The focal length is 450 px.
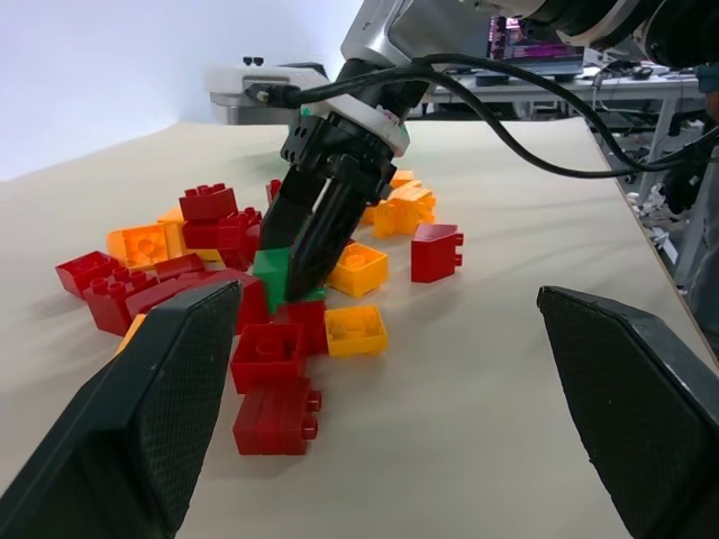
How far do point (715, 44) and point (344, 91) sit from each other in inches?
8.69

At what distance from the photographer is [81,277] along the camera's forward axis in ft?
0.957

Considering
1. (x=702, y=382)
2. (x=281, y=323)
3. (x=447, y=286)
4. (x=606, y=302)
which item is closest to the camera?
(x=702, y=382)

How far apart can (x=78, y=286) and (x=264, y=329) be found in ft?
0.546

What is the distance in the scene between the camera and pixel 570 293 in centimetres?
9.3

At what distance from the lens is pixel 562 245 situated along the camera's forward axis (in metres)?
0.340

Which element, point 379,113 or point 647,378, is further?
point 379,113

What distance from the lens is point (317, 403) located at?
0.199m

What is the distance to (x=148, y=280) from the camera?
0.868 ft

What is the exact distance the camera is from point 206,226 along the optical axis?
1.060ft

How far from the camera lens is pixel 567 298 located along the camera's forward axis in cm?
9.2

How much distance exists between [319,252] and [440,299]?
0.284 feet

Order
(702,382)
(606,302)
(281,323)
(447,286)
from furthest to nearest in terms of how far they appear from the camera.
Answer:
(447,286) → (281,323) → (606,302) → (702,382)

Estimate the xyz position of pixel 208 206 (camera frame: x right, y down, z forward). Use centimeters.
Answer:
(-10.8, -4.7, 31.8)

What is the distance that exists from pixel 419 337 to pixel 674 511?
0.190m

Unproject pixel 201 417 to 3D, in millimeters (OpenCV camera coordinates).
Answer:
(-28, 26, 78)

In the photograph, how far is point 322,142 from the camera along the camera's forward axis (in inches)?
9.68

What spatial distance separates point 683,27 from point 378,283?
234 millimetres

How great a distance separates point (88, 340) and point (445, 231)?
23.8 cm

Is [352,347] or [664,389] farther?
[352,347]

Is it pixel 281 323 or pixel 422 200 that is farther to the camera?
pixel 422 200

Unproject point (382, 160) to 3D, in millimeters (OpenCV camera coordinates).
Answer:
(14, -64, 254)

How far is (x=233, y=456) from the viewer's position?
188 millimetres
